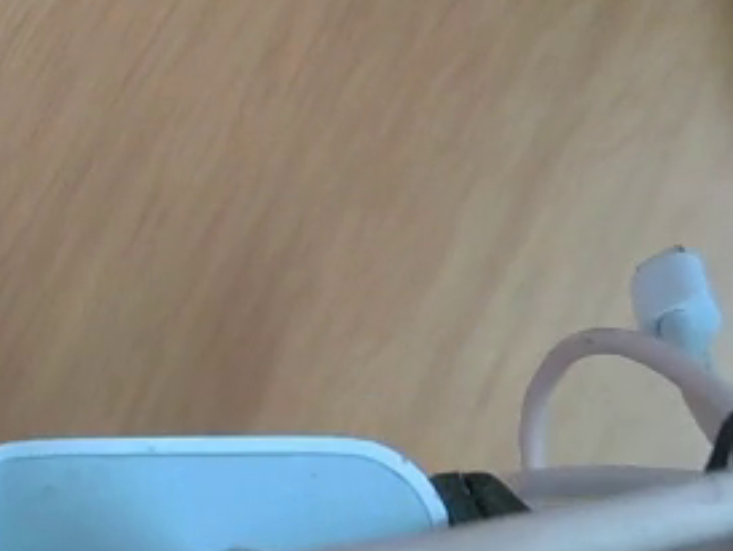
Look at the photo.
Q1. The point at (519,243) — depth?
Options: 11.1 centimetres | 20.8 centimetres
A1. 20.8 centimetres

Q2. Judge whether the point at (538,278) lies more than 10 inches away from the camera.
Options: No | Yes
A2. No

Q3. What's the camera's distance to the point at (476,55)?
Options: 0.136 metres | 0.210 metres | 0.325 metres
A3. 0.210 metres

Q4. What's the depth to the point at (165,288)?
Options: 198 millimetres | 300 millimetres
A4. 198 millimetres

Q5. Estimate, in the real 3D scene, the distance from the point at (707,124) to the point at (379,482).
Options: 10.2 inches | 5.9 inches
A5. 5.9 inches

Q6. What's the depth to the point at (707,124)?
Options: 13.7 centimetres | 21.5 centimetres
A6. 21.5 centimetres

